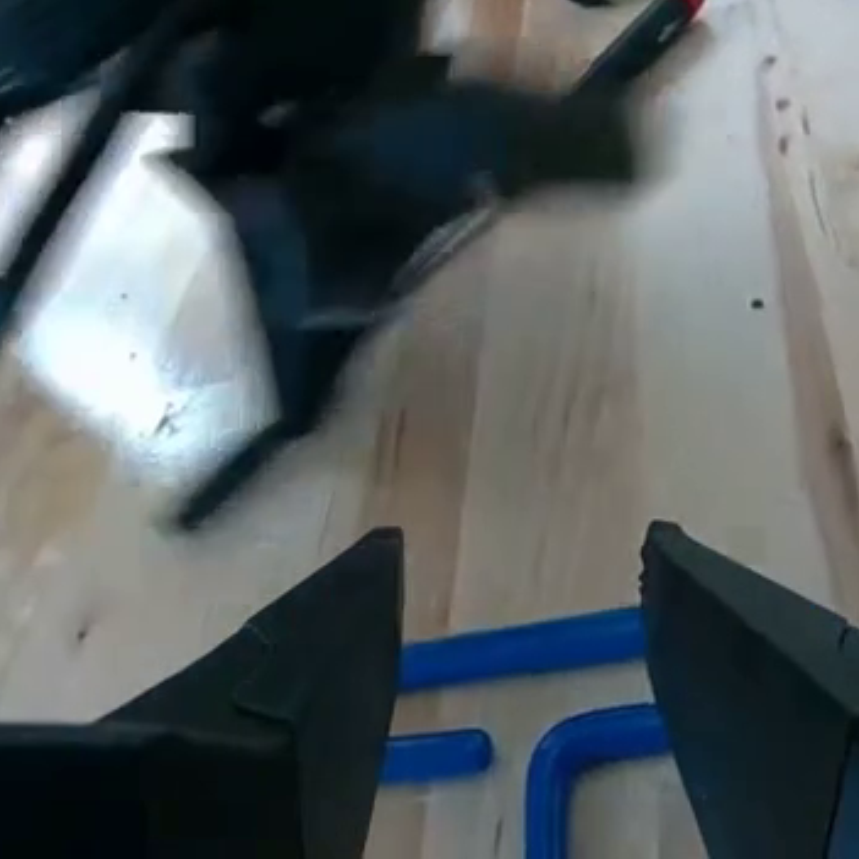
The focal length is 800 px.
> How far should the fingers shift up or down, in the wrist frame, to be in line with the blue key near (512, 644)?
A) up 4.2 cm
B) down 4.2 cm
B
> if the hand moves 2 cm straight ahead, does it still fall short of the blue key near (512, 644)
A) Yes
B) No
A
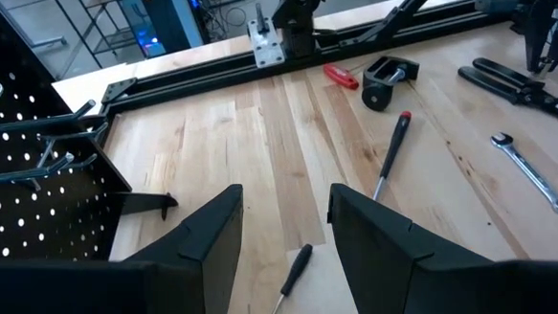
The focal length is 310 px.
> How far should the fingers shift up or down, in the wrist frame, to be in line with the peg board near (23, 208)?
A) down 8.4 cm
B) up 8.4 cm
A
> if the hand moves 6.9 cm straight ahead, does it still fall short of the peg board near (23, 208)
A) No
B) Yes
B
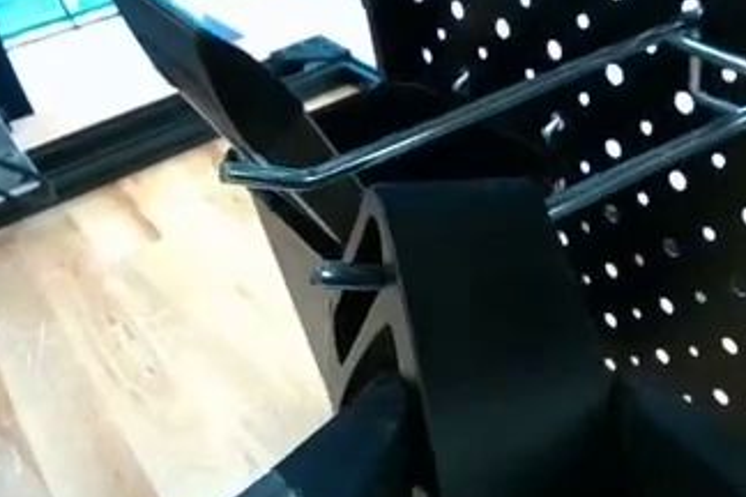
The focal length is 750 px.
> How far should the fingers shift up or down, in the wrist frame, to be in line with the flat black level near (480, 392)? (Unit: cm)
up 0.8 cm
